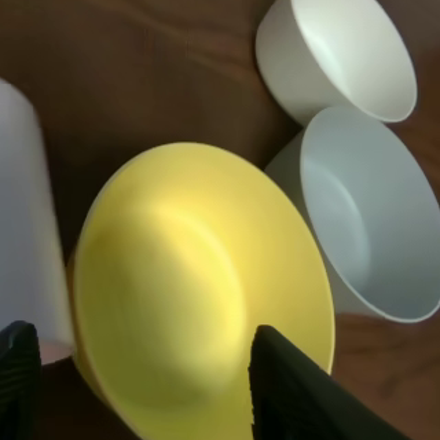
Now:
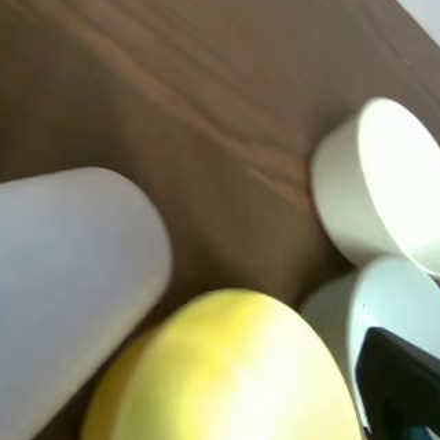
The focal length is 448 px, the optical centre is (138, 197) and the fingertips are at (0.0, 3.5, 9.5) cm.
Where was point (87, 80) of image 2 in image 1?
out of view
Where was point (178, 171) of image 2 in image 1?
[118, 63]
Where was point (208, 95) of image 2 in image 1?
out of view
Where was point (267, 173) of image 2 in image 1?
[211, 57]
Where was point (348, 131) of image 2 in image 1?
out of view
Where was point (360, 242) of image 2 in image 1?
[310, 103]
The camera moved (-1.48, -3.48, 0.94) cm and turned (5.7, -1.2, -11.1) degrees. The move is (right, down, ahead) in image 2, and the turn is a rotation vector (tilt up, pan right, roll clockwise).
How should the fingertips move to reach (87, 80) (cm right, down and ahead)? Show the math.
Same point in image 1: out of view, so can't triangulate
Estimated depth ≈ 22.2 cm
Right of the camera = (x − centre x) × depth / focal length = (87 − 138) × 22.2 / 448 = -2.5 cm
Down from the camera = (y − centre y) × depth / focal length = (80 − 197) × 22.2 / 448 = -5.8 cm
From the fingertips = (right, down, depth) − fingertips = (-2.5, -5.8, 22.2) − (0.0, 3.5, 9.5) = (-2.5, -9.3, 12.7) cm
Would closing now pinch that exact spot? no
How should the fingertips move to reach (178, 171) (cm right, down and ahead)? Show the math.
Same point in image 1: (118, 63)
Lens distortion: small
With the camera's turn undone = (118, 63) rotated by (-5.7, 1.2, 11.1) degrees = (149, 110)
Shift in y = 110 − 171 = -61 px
Pixels from centre = 110 − 197 = -87 px
Depth = (focal length × move down − pixels from centre × move ahead) / shift = (448 × (-3.48) − (-87) × 0.94) / (-61) = (-1559.04 − (-81.78)) / (-61) = -1477.26 / (-61) = 24.2 cm
Right of the camera = (x − centre x) × depth / focal length = (178 − 138) × 24.2 / 448 = 2.2 cm
Down from the camera = (y − centre y) × depth / focal length = (171 − 197) × 24.2 / 448 = -1.4 cm
From the fingertips = (right, down, depth) − fingertips = (2.2, -1.4, 24.2) − (0.0, 3.5, 9.5) = (2.2, -4.9, 14.7) cm
Would closing now pinch that exact spot? no
